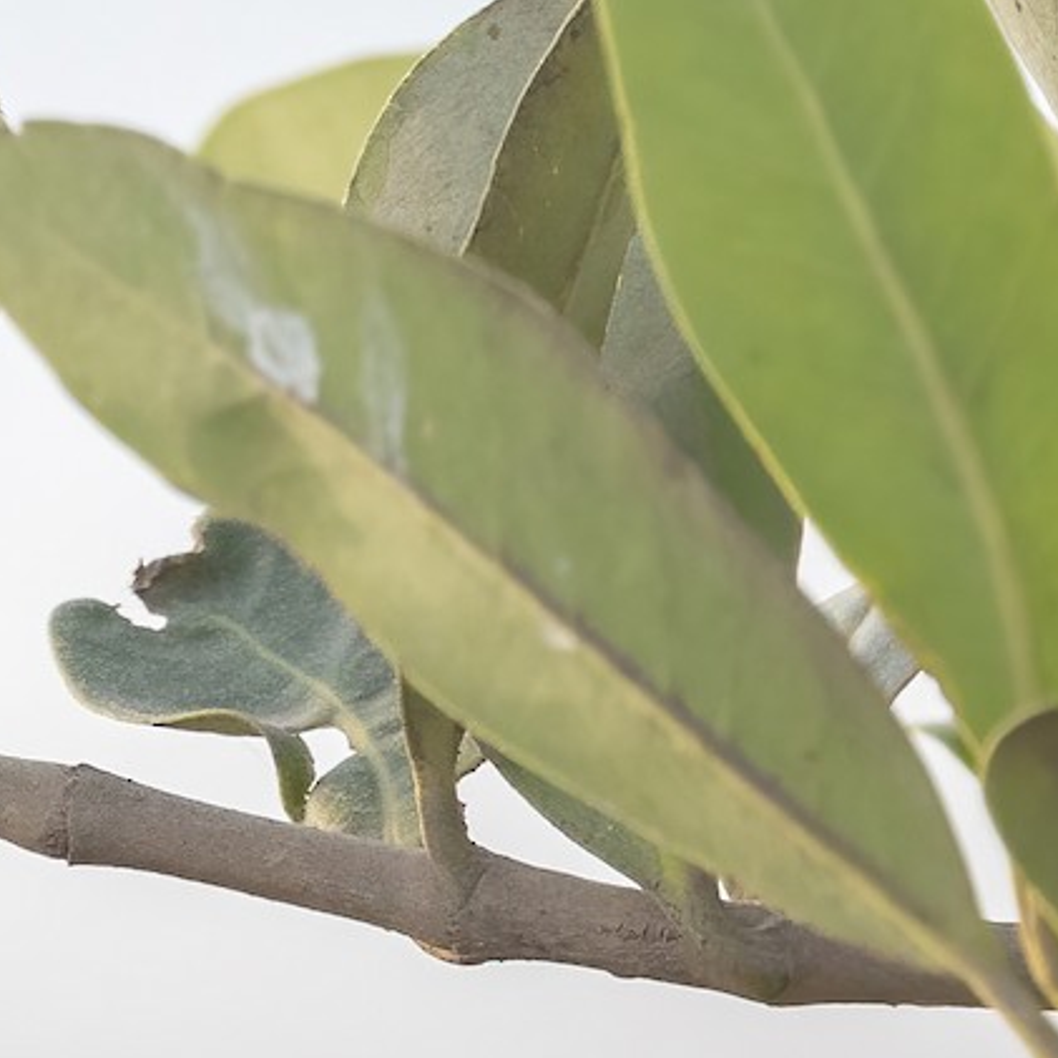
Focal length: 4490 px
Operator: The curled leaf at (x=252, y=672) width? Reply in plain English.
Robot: Roughly 1.6cm.
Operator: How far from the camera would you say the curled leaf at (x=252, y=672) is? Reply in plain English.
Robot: It's 39.5cm away.
